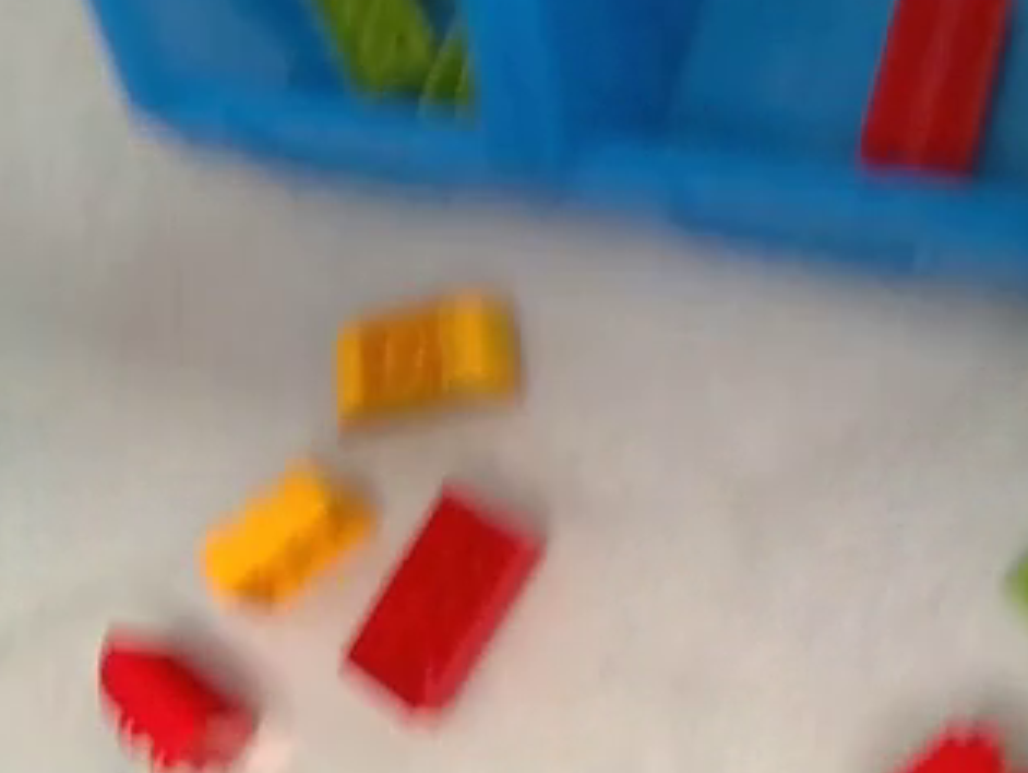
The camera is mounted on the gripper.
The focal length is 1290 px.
Suppose the image is mirrored so that its left and right trade places. Is the blue bin at <672, 40> then on the right or left side?
Left
After turning this image 90 degrees to the left, is the blue bin at <672, 40> in the bottom or top half?
Top
